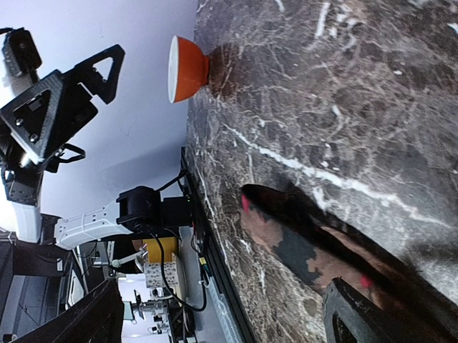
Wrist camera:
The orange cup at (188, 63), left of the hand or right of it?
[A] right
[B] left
[B] left
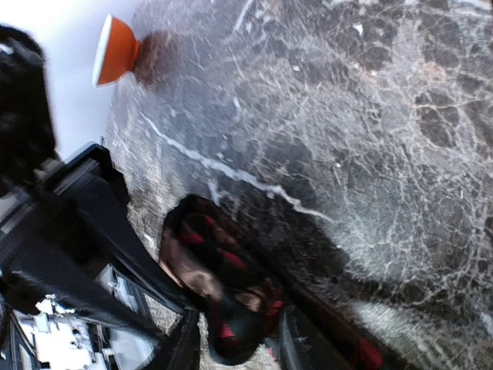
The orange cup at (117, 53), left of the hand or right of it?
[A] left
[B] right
[A] left
